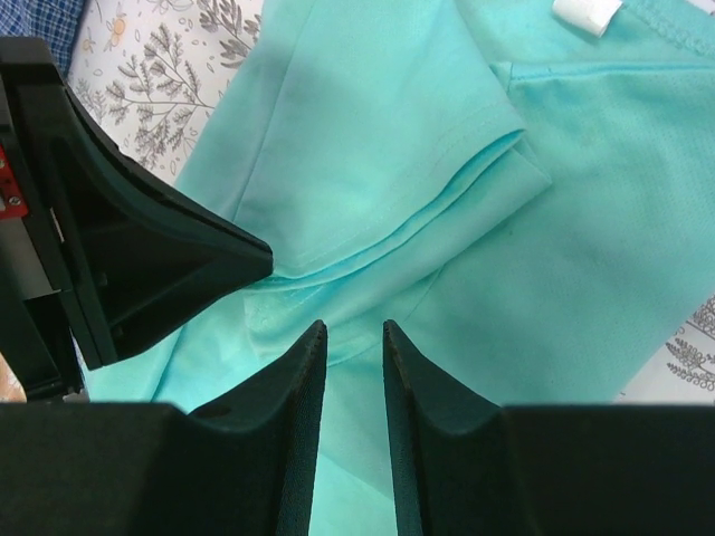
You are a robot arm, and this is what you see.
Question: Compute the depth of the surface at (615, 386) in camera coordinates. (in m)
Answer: 0.174 metres

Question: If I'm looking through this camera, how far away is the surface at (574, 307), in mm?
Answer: 180 millimetres

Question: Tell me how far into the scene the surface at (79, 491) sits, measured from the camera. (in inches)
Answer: 1.2 inches

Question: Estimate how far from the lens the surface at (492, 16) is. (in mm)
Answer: 195 millimetres

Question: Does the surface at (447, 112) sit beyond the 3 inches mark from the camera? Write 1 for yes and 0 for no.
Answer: 1

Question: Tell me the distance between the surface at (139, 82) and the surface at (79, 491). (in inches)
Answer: 13.8 inches

